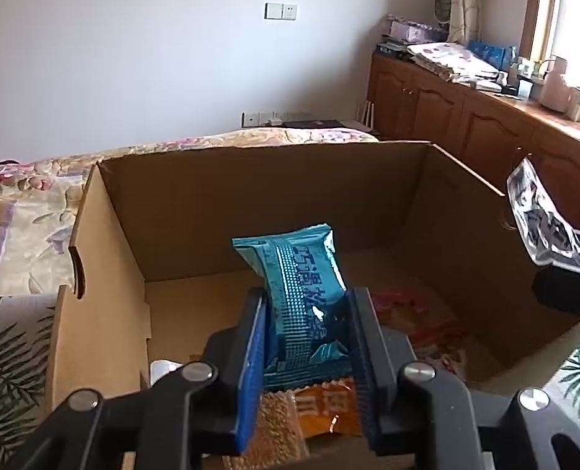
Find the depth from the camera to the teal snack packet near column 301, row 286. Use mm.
approx. 118 mm
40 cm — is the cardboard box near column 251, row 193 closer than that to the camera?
yes
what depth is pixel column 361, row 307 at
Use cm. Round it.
approx. 11 cm
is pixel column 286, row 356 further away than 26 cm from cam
no
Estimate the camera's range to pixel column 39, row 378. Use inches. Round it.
approx. 9 in
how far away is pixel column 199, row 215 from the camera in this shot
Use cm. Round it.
approx. 31 cm
